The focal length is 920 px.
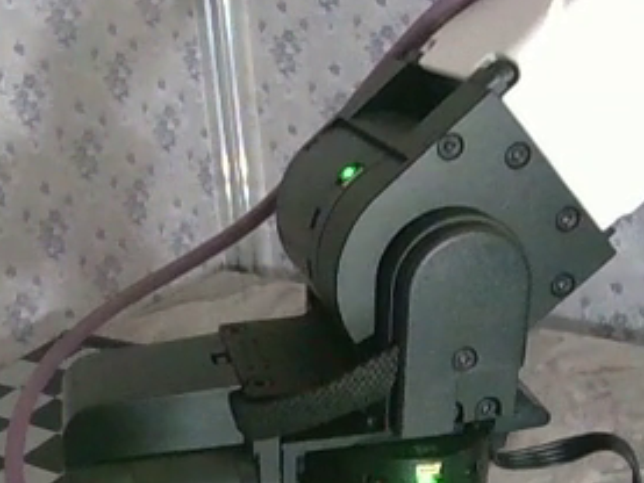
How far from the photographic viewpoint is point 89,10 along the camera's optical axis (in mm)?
875

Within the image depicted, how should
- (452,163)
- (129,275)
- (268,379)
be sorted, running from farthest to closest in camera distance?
(129,275)
(268,379)
(452,163)

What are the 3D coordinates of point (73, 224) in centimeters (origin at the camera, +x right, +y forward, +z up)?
(-24.6, 88.3, 1.8)

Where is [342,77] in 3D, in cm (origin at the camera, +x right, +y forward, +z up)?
(1.8, 95.9, 16.5)

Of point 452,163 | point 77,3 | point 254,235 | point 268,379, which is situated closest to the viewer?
point 452,163

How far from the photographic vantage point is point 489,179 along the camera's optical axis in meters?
0.228

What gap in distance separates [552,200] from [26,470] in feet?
1.425

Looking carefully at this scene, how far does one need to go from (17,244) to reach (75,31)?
0.212 metres

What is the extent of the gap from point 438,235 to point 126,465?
0.101 meters

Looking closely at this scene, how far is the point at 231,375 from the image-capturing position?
249mm

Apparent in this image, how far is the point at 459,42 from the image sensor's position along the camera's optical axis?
0.258 m

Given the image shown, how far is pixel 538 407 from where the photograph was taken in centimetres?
25.4

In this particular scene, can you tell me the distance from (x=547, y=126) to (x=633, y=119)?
0.93 inches

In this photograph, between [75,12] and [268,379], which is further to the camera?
[75,12]

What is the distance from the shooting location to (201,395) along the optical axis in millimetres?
239

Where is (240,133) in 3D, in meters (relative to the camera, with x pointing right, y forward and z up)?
(-0.093, 1.030, 0.119)

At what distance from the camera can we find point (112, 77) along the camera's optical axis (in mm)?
906

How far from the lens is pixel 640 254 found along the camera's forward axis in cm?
83.8

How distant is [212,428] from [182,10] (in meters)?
0.803

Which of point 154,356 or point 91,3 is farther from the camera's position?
point 91,3

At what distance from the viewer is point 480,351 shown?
22.8 cm

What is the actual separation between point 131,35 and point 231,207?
0.764 feet

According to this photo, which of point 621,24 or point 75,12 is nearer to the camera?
point 621,24
